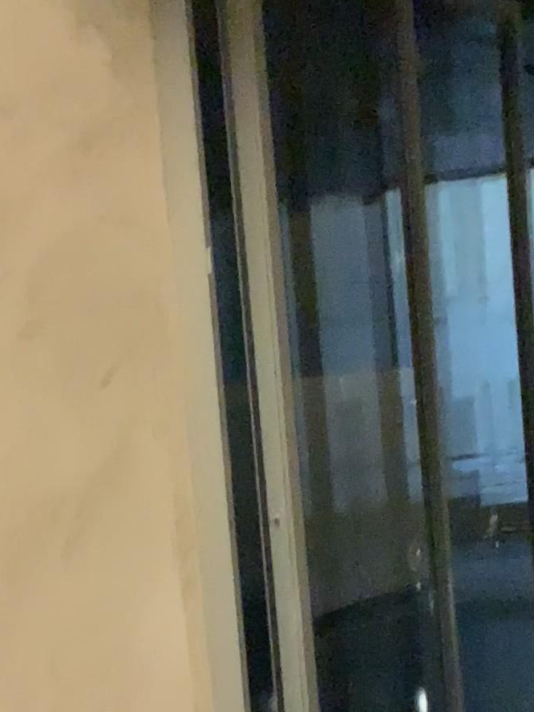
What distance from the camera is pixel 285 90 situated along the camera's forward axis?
269 cm

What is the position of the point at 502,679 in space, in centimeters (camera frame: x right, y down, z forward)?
(64, 87, 340)

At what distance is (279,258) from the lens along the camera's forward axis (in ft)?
8.13

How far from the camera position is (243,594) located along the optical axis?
2.43m

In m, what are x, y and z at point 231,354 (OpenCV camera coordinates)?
(-0.07, 0.00, 2.42)

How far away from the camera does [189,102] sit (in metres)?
2.42

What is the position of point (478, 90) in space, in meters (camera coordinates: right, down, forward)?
(0.57, -0.72, 3.50)

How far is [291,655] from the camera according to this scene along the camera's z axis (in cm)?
243

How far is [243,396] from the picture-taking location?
2425mm

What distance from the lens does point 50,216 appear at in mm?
2203

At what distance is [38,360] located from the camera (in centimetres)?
216

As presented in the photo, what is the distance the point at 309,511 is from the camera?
2.51m
